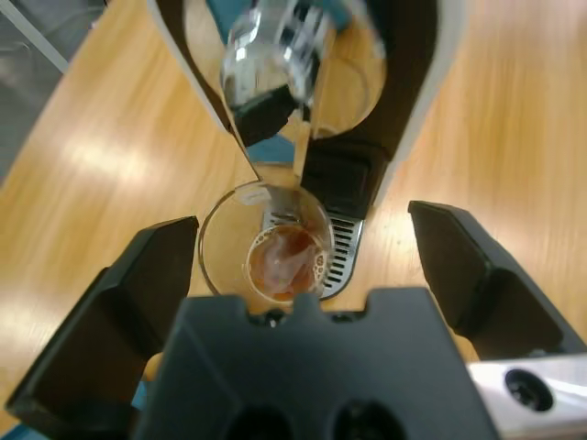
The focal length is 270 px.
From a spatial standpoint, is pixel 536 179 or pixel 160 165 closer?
pixel 536 179

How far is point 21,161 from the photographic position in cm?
31.0

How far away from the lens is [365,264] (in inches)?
9.42

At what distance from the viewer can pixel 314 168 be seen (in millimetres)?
162

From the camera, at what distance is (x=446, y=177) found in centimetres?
25.2

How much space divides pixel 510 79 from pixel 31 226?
523 mm

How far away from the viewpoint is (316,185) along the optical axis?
182 millimetres

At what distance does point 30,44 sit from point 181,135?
7.068 feet

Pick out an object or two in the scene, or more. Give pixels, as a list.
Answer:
- glass (266,252)
- slotted drip grille (339,247)
- coffee (286,261)

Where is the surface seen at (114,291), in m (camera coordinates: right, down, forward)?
(-0.048, 0.014, 0.071)

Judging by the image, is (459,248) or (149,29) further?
(149,29)

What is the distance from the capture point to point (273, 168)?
10.9 centimetres

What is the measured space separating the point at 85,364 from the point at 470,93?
0.35 m

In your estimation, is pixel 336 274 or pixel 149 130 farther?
pixel 149 130

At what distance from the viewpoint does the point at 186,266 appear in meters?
0.11

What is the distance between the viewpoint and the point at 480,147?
257 millimetres

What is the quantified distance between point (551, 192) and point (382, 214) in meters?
0.15

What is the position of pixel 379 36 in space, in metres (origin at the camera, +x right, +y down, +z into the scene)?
(0.022, -0.056, 0.075)
